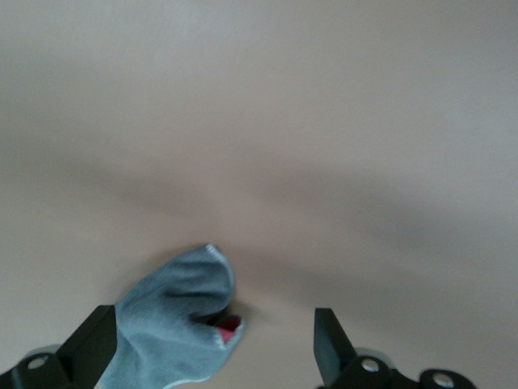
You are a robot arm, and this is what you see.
Q: Relative to the claw's center line in the wrist camera, how far up or down is the towel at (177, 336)?
A: About 70 mm down.
Q: In order to align with the towel, should the arm translate left or right?
A: The answer is left.
Q: What's the forward offset of the towel from the fingertips along the tool axis?
A: The towel: 103 mm.
